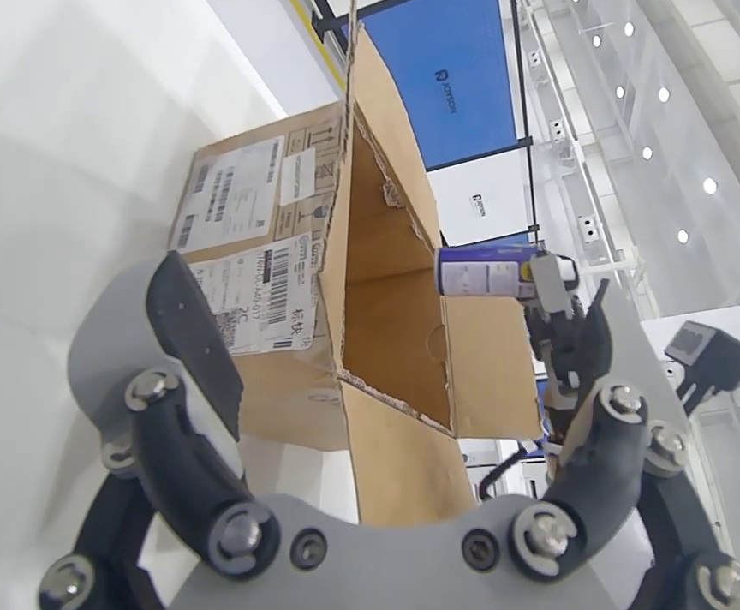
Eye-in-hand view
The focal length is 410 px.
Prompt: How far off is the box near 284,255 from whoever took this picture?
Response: Maybe 11.1 inches.

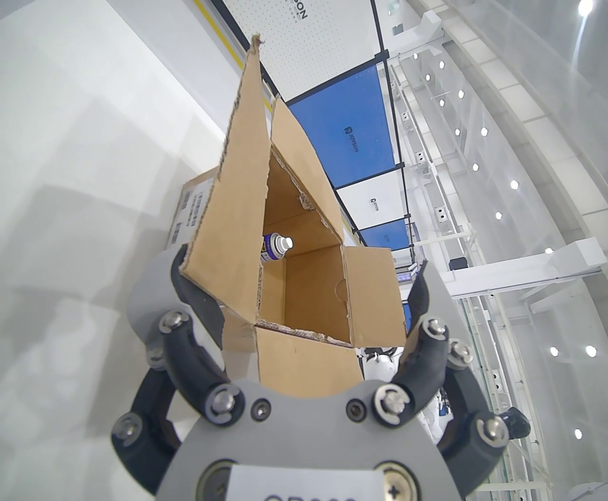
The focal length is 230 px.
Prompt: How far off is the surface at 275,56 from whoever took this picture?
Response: Maybe 74.2 inches.

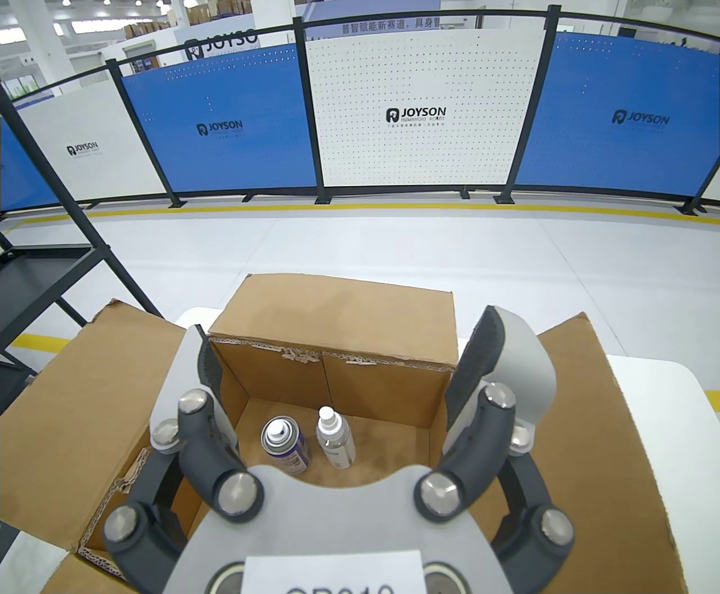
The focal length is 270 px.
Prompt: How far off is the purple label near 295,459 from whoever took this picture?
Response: Maybe 12.6 inches.

